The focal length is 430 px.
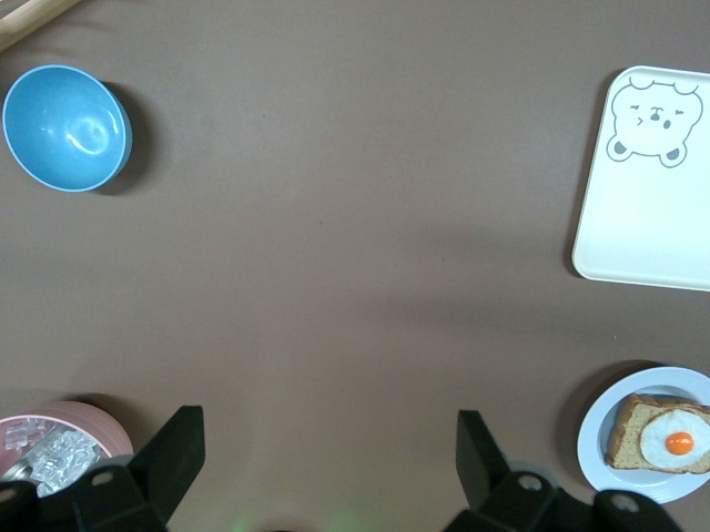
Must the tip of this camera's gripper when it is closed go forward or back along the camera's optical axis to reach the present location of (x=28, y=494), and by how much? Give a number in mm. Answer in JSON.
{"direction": "back", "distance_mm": 67}

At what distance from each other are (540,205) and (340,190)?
261mm

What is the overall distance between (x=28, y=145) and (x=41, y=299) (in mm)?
202

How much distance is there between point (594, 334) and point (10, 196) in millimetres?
792

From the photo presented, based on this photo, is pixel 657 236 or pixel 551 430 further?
pixel 551 430

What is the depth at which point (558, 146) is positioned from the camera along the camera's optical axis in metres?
0.541

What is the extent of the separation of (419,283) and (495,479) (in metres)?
0.465

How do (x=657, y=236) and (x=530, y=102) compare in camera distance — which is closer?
(x=530, y=102)

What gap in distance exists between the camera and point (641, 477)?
0.622 metres

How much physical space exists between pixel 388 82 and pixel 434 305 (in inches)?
11.40

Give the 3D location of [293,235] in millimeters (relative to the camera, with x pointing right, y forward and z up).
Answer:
(-84, 557, 46)

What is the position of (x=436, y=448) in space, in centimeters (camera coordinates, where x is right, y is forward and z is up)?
(11.5, 63.1, -26.1)

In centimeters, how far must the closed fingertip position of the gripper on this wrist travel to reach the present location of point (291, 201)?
41.8

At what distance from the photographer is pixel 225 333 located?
58.4cm

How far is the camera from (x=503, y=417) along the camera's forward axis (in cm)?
62.2

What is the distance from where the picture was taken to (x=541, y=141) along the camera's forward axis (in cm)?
53.8

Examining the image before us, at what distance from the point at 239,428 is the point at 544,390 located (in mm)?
442

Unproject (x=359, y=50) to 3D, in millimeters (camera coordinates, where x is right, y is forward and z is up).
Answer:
(2, 510, 263)

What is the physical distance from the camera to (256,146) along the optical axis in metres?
0.532

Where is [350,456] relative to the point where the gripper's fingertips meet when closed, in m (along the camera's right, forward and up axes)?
(-0.002, 0.466, -0.210)

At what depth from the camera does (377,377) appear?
0.603m

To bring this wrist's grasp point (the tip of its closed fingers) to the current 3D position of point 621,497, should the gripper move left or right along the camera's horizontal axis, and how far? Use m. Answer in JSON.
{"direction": "right", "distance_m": 0.070}

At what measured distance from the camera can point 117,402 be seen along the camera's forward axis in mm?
602

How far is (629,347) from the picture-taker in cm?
60.3
